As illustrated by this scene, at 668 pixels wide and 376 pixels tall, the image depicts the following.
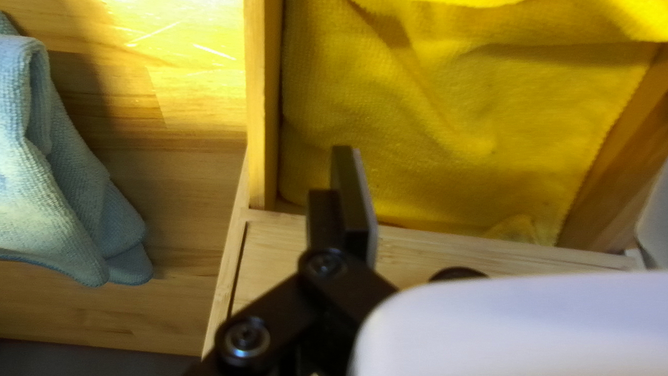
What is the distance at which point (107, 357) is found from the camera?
0.62 m

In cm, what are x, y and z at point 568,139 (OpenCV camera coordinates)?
(10.3, -2.2, 24.3)

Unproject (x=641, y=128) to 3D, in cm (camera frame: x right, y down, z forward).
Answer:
(11.6, -2.3, 21.1)

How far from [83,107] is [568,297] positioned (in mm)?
282

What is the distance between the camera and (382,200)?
28.2 centimetres

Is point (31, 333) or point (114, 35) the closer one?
point (114, 35)

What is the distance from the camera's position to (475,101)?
0.22 meters

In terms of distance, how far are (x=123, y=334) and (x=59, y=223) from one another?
336 millimetres

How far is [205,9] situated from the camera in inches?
9.26

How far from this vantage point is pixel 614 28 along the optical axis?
0.19m

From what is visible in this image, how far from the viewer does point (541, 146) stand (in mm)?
249

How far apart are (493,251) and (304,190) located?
102 mm

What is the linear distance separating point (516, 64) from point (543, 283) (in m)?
0.16

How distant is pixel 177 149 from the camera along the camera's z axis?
313 mm

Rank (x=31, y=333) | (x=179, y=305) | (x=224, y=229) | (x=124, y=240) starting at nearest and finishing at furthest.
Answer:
(x=124, y=240) < (x=224, y=229) < (x=179, y=305) < (x=31, y=333)

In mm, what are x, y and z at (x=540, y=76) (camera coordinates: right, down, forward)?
(84, -46, 223)

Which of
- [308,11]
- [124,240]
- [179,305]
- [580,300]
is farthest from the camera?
[179,305]

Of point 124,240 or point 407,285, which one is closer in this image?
point 407,285

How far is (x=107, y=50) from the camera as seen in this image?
0.839 feet

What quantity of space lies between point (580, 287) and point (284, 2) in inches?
5.76

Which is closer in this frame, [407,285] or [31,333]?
[407,285]

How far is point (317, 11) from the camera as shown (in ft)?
0.63

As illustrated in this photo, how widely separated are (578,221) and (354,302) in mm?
194
